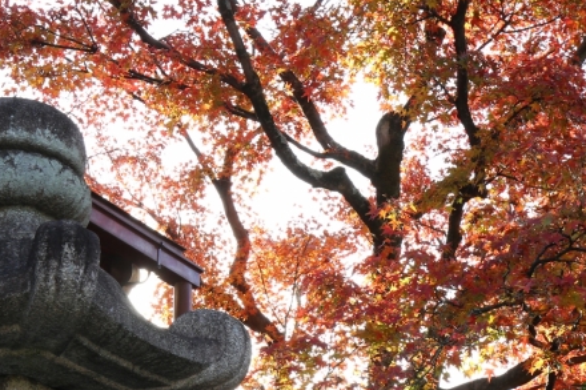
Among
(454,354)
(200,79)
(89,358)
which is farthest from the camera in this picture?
(200,79)

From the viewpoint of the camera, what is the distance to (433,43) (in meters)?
10.4

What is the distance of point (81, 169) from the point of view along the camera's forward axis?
14.6ft

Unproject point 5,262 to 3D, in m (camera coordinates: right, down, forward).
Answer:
(-1.05, 0.25, 3.65)

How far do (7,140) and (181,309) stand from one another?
4.40 metres

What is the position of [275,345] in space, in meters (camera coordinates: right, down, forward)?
(-0.19, 1.63, 10.99)

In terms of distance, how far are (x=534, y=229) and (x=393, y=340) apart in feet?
4.89

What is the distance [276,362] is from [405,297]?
1.98 metres

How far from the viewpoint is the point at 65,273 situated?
348 centimetres

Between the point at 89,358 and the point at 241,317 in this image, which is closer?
the point at 89,358

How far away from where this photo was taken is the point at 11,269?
3.56 meters

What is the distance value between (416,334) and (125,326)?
533 centimetres

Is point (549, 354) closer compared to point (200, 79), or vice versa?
point (549, 354)

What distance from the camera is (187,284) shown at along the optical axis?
8.60 meters

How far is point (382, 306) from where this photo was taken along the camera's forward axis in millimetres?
9230

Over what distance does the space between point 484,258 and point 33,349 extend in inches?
233

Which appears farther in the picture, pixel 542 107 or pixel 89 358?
pixel 542 107

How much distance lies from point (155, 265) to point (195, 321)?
3955 millimetres

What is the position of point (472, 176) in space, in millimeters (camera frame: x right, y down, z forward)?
(1673, -164, 9843)

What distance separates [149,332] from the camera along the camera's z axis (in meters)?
3.87

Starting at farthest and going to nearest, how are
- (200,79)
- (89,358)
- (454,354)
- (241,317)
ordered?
(241,317), (200,79), (454,354), (89,358)

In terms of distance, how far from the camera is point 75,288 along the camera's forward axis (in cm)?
350

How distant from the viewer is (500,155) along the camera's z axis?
970 cm
